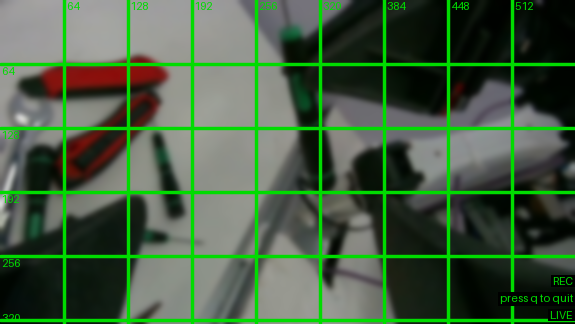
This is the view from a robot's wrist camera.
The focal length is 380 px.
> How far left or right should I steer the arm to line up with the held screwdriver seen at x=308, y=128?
2.4 centimeters to the right
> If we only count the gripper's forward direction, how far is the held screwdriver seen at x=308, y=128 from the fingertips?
5.0 centimeters
